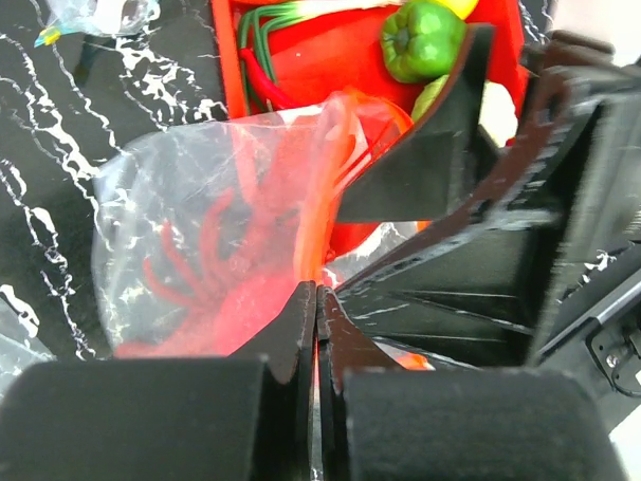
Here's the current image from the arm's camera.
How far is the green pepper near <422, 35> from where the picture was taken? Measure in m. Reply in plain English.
The green pepper near <422, 35> lies at roughly 0.381 m from the camera.

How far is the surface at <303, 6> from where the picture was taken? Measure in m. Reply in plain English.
The surface at <303, 6> lies at roughly 0.404 m from the camera.

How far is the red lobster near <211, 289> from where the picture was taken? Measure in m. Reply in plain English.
The red lobster near <211, 289> lies at roughly 0.335 m from the camera.

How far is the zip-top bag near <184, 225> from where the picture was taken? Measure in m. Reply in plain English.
The zip-top bag near <184, 225> lies at roughly 0.351 m from the camera.

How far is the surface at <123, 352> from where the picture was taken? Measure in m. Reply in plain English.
The surface at <123, 352> lies at roughly 0.363 m from the camera.

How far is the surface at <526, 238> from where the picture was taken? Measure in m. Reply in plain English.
The surface at <526, 238> lies at roughly 0.130 m from the camera.

